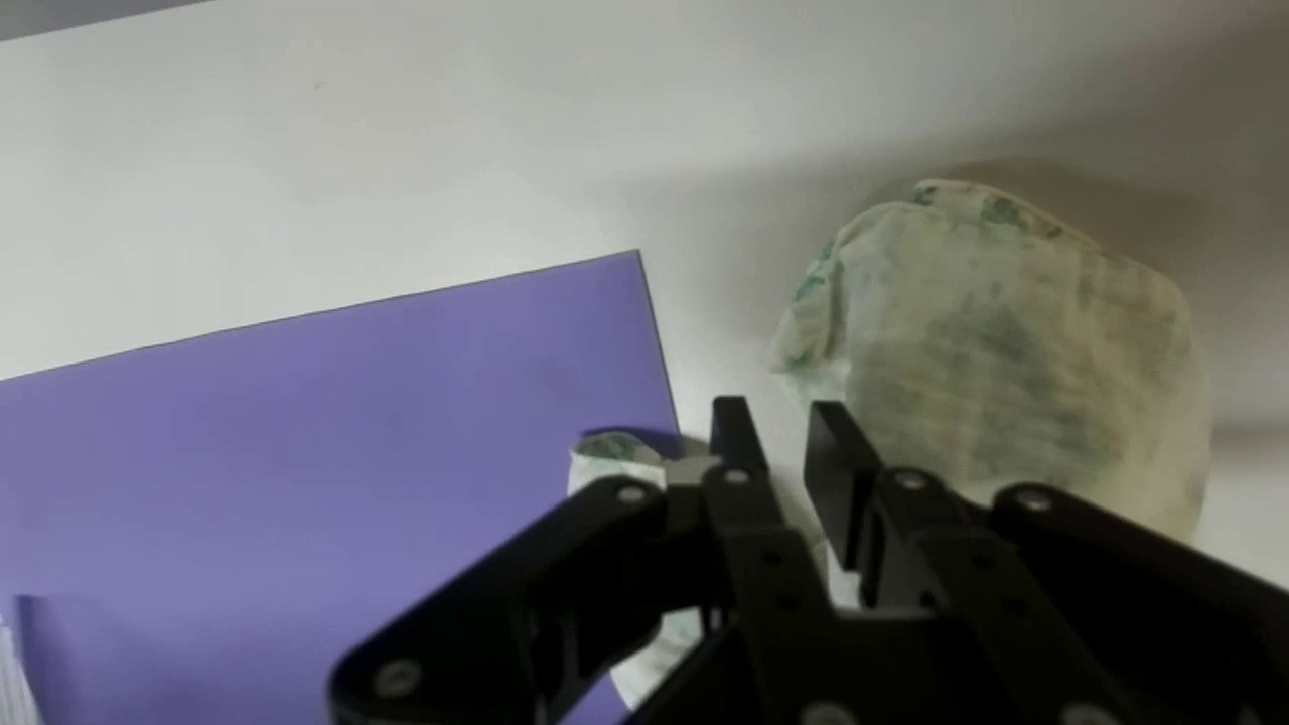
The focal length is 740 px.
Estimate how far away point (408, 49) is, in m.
0.21
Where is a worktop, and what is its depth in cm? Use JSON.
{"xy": [453, 181], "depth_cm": 21.8}
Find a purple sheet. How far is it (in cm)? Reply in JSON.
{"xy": [332, 433], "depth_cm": 23.9}
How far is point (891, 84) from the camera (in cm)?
19.9
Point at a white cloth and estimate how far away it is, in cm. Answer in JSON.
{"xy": [1007, 352], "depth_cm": 17.8}
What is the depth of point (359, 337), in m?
0.23
